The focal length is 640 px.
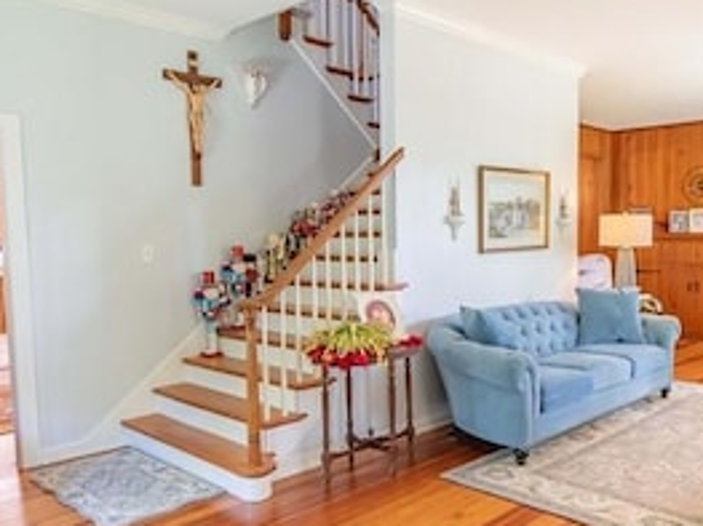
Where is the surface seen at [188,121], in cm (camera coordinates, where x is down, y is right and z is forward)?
(-99, -111, 473)

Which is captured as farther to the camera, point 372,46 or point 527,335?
point 372,46

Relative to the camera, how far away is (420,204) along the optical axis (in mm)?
4374

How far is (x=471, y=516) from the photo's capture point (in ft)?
10.3

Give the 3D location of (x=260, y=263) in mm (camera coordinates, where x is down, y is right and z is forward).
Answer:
(13, -658, 5045)

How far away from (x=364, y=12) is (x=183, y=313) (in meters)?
2.73

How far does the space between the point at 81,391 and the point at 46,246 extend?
37.5 inches

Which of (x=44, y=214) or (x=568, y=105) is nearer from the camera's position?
(x=44, y=214)

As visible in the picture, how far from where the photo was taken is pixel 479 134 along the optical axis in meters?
4.79

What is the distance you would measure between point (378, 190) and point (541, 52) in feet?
6.43

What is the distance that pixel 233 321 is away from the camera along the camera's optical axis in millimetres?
4925

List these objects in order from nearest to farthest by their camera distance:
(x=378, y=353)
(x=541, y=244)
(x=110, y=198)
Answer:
1. (x=378, y=353)
2. (x=110, y=198)
3. (x=541, y=244)

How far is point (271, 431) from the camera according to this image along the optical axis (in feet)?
12.4

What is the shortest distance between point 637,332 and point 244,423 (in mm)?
3121

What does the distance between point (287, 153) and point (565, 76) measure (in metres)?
2.51

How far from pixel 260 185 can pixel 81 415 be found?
2089 mm

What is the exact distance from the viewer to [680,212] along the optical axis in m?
7.95

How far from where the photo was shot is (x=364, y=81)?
5372 mm

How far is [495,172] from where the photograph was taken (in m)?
4.89

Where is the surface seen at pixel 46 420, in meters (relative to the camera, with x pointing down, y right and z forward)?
(0.99, -1.85, 4.19)

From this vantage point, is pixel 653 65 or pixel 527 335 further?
pixel 653 65

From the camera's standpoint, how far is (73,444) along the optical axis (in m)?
4.29

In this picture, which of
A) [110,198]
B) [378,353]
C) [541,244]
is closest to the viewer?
[378,353]
